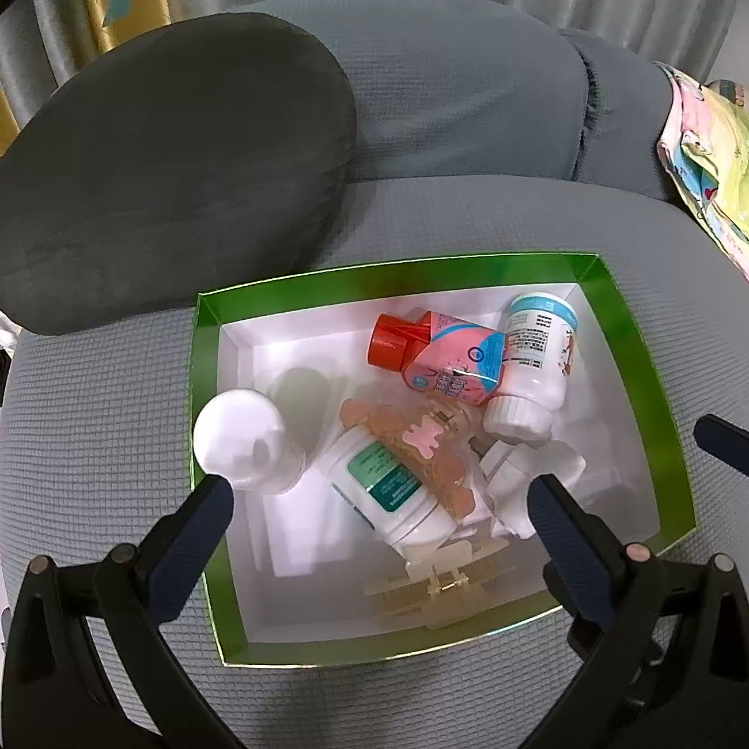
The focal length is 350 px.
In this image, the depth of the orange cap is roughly 20.8 centimeters.
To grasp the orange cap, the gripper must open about 3.0 centimeters.
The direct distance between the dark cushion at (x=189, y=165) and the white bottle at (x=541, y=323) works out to 26.2 centimeters.
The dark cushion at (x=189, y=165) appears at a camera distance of 18.5 centimeters.
